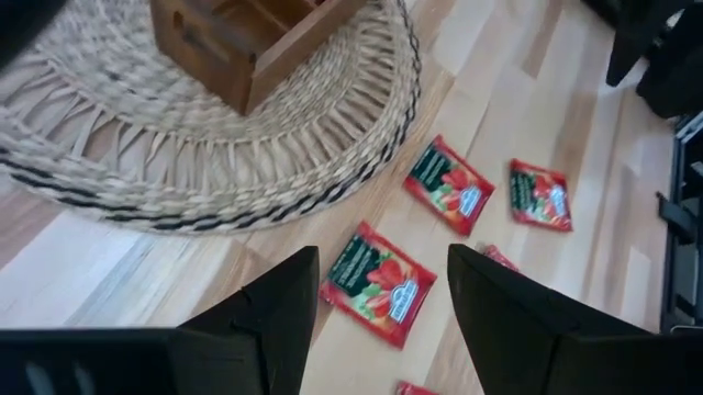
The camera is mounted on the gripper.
Input: Quick one: the surface at (525, 337) nearer the lens than the surface at (423, 157)? (Y/N)
Output: Y
Input: Compared with the surface at (199, 224), is the surface at (299, 145) farther from the camera? (Y/N)
Output: Y
Input: How far into the scene is the surface at (253, 91), counting from the camera? No need to be exact. Tell me briefly.
Output: 24 cm.
Input: Compared with the surface at (43, 80), is the surface at (341, 71) farther from the camera? (Y/N)
Output: Y
Input: What's the length of the vector from the surface at (253, 91) to the surface at (43, 80)? No need to be exact. Tell me briefly.
Output: I'd say 13 cm.
Input: The surface at (423, 157) from the surface at (525, 337), distance? No need to be exact. Tell me briefly.
Output: approx 26 cm
